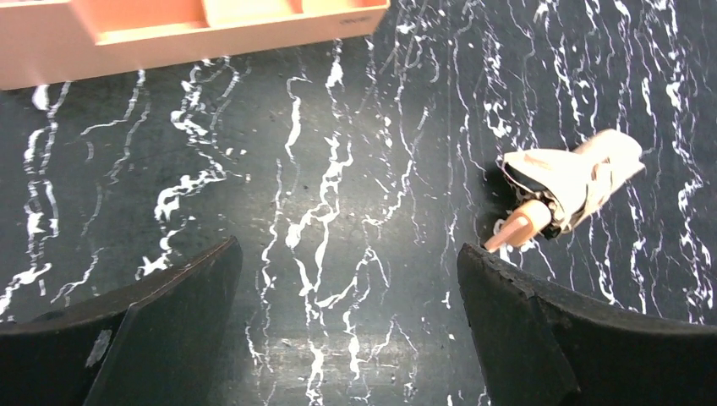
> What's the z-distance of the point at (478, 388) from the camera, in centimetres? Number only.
34.7
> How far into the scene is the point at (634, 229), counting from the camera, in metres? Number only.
0.437
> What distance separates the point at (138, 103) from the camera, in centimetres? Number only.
30.2
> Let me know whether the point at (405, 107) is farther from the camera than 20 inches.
no
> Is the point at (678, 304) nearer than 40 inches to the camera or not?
yes
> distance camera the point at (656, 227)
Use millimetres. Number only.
448
